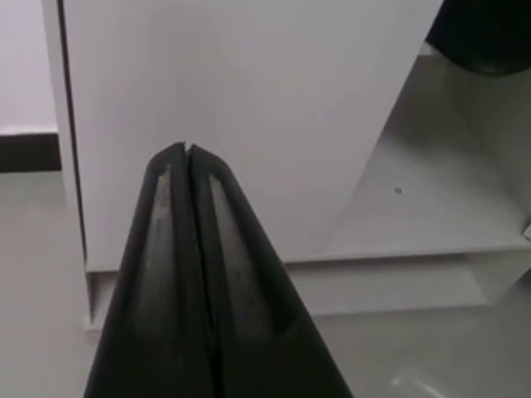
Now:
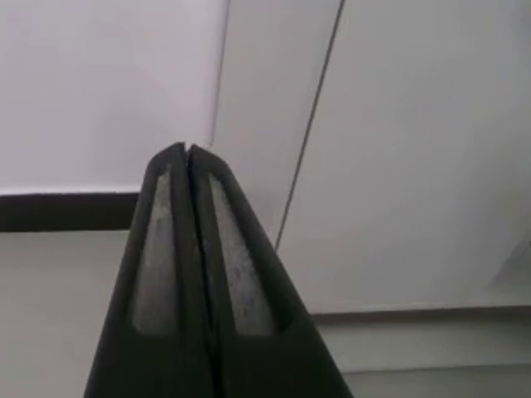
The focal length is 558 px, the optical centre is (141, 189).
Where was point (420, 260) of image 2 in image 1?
hidden
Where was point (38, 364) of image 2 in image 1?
out of view
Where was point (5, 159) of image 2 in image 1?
out of view
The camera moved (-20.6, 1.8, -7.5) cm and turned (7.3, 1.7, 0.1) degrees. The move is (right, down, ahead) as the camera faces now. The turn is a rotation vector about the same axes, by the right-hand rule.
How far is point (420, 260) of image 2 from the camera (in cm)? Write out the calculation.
Match in image 1: hidden, so can't triangulate
Depth ~ 61.0 cm
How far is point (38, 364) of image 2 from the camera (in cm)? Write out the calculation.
Match in image 1: out of view, so can't triangulate
Depth ~ 73.9 cm
